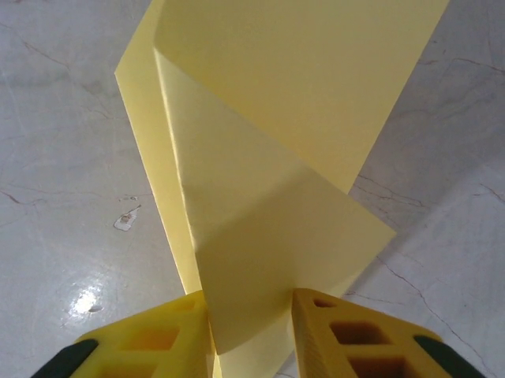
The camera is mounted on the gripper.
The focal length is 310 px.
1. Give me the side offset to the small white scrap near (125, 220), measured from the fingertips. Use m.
left by 0.046 m
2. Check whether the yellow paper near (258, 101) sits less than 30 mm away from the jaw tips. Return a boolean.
false
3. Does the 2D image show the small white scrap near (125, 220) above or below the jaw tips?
above
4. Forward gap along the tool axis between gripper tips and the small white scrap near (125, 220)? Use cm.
about 2.7 cm
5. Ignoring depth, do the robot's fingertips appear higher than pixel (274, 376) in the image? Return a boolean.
true
